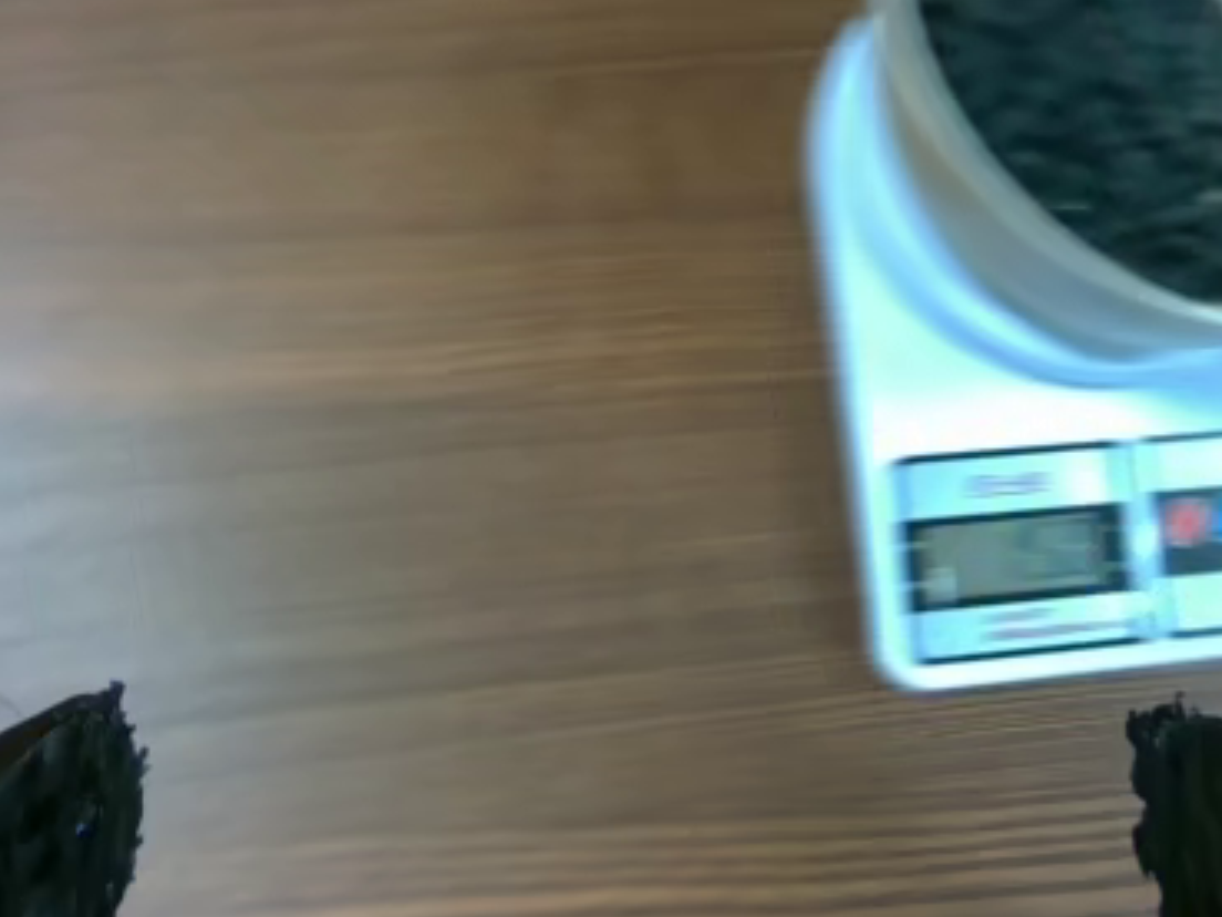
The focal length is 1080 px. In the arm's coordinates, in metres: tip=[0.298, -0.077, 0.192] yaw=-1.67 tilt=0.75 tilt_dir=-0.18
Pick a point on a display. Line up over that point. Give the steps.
Display: at (997, 559)
Going straight down, the gripper lands at: (602, 720)
Offset right in the picture ~ 0.105 m
Offset up in the picture ~ 0.043 m
Picture right, in the arm's axes = (cos(yaw), sin(yaw)) = (cos(-1.67), sin(-1.67)) = (-0.099, -0.995)
Picture up, in the arm's axes = (-sin(yaw), cos(yaw)) = (0.995, -0.099)
Move = offset right * picture right + offset up * picture up = 0.105 * (-0.099, -0.995) + 0.043 * (0.995, -0.099) = (0.032, -0.109) m
Target = tip + move = (0.298, -0.077) + (0.032, -0.109) = (0.330, -0.186) m
Length of the move = sqrt(0.032**2 + (-0.109)**2) = 0.114 m
Lined up before the move (within 0.02 m)? 0.114 >= 0.02, so no
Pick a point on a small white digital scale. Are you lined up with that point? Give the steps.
Small white digital scale: at (1120, 513)
Going straight down, the gripper lands at: (602, 720)
Offset right in the picture ~ 0.141 m
Offset up in the picture ~ 0.056 m
Picture right, in the arm's axes = (cos(yaw), sin(yaw)) = (cos(-1.67), sin(-1.67)) = (-0.099, -0.995)
Picture up, in the arm's axes = (-sin(yaw), cos(yaw)) = (0.995, -0.099)
Move = offset right * picture right + offset up * picture up = 0.141 * (-0.099, -0.995) + 0.056 * (0.995, -0.099) = (0.042, -0.146) m
Target = tip + move = (0.298, -0.077) + (0.042, -0.146) = (0.340, -0.223) m
Length of the move = sqrt(0.042**2 + (-0.146)**2) = 0.152 m
Lined up (within 0.02 m)? 0.152 >= 0.02, so no
